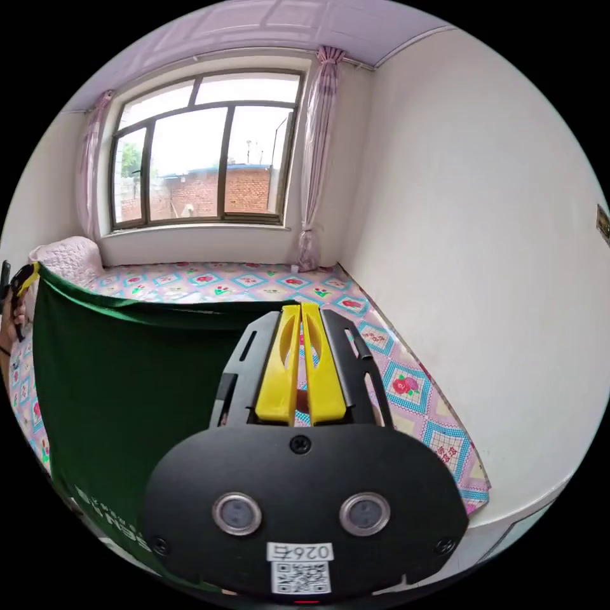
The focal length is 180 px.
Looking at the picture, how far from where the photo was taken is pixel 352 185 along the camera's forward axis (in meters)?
1.462

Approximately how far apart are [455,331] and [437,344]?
128 millimetres

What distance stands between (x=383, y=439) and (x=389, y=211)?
136.3 centimetres

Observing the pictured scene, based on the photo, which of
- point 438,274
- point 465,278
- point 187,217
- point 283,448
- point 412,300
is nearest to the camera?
point 283,448

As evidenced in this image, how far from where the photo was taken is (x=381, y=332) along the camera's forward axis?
3.647 feet

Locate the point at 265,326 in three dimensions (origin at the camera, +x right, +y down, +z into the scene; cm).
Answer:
(-2.2, 1.1, 9.6)

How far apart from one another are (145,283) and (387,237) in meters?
2.020

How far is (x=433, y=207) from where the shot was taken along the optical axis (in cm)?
71.3

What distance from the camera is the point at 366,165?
1.253 meters

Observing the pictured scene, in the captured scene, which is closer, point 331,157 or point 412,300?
point 412,300

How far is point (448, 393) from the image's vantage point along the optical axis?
2.081ft

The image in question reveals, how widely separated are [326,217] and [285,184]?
0.553m

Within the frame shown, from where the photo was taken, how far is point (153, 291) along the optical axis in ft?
3.680

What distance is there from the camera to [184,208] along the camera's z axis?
4.898ft

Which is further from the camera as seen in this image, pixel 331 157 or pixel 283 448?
pixel 331 157

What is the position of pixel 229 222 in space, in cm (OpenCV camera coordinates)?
(-80.2, -88.1, 163.6)

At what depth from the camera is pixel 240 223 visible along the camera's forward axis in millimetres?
1619

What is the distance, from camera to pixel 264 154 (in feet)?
4.513

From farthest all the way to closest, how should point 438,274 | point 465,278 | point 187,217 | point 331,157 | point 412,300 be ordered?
point 187,217, point 331,157, point 412,300, point 438,274, point 465,278

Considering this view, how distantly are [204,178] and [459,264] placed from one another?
2187mm

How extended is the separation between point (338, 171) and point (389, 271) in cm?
106.5

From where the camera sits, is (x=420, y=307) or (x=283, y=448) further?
(x=420, y=307)

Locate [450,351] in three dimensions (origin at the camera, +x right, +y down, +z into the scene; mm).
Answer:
(669, 201, 658)
